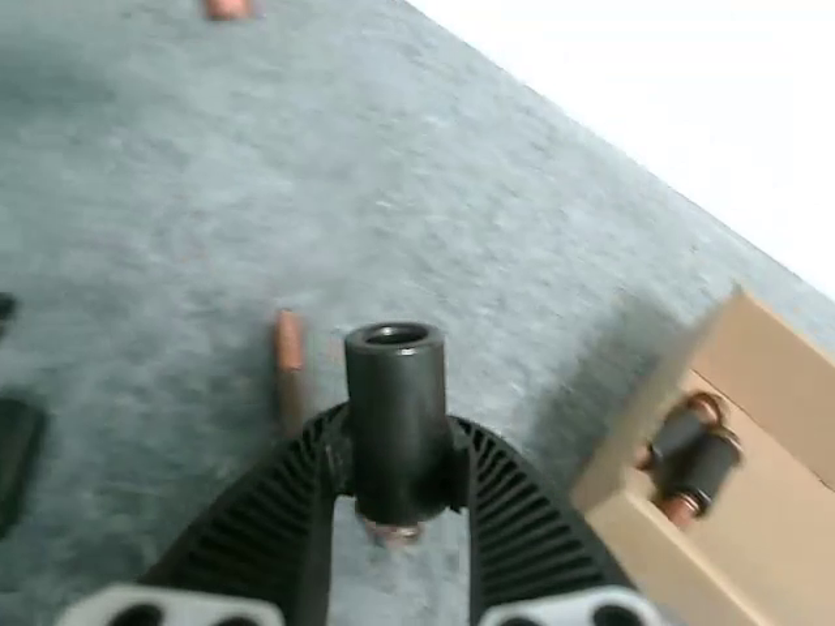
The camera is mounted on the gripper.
Question: I'm curious how wide the black sleeve located at (x=394, y=377) is.
(A) 0.009 meters
(B) 0.043 meters
(C) 0.020 meters
Answer: (C)

Question: How long is the black sleeve located at (x=394, y=377)?
(A) 0.026 meters
(B) 0.041 meters
Answer: (B)

